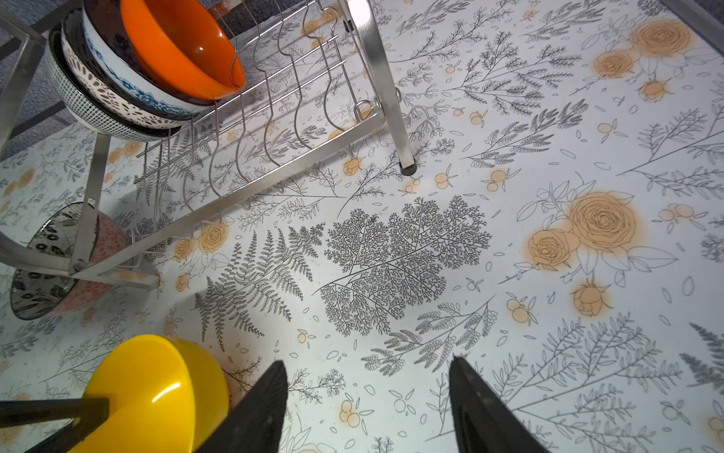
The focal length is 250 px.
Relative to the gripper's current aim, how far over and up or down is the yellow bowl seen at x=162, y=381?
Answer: 17.2 centimetres left and 11.4 centimetres down.
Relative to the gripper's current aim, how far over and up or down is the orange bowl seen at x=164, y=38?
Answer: 17.5 centimetres left and 12.7 centimetres up.
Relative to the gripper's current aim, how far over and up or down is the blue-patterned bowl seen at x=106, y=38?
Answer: 22.6 centimetres left and 12.7 centimetres up.
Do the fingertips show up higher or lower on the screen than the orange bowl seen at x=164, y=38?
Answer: The fingertips are lower in the 2D image.
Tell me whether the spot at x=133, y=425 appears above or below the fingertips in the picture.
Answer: The spot at x=133, y=425 appears below the fingertips in the picture.
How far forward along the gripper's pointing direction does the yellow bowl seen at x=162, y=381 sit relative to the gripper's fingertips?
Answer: Still 7.2 centimetres.
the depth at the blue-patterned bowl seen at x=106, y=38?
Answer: Depth: 21.8 centimetres.
